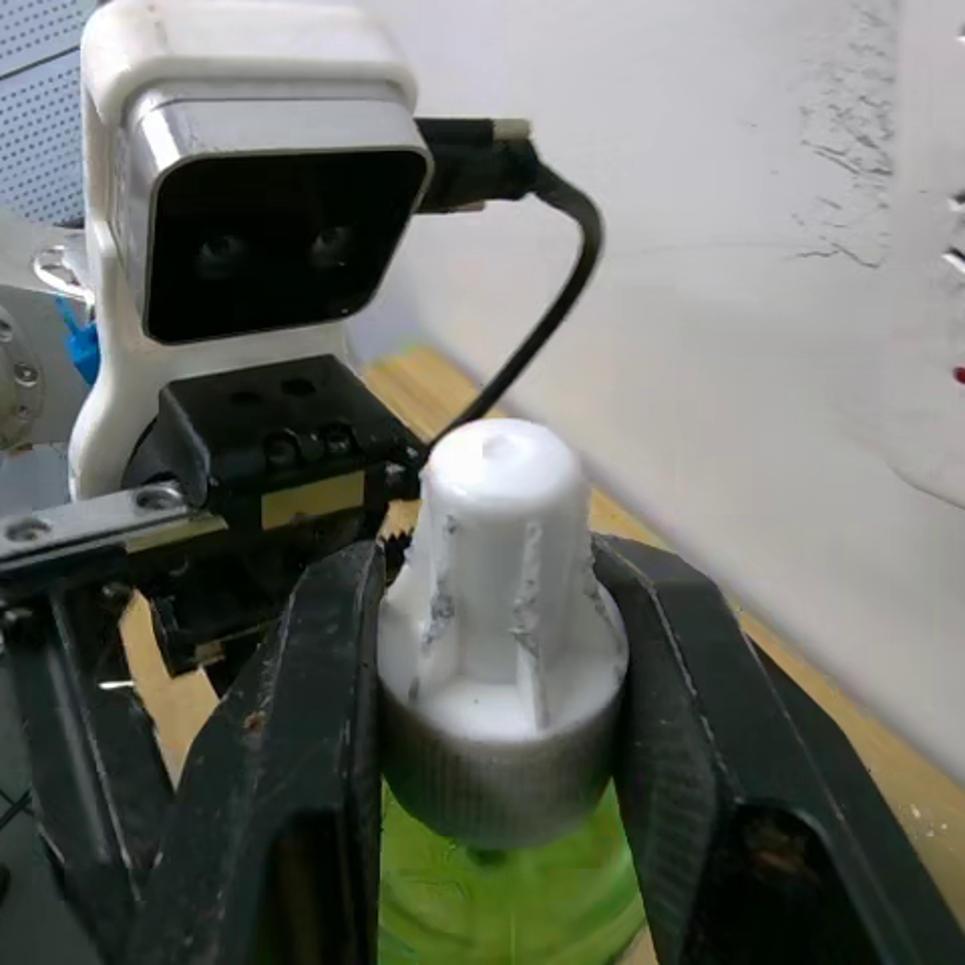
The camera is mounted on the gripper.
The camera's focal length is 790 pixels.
- lens-to-white cap located at (501, 632) distance: 7 centimeters
- the white cap located at (501, 632) size along longest axis: 4 centimeters
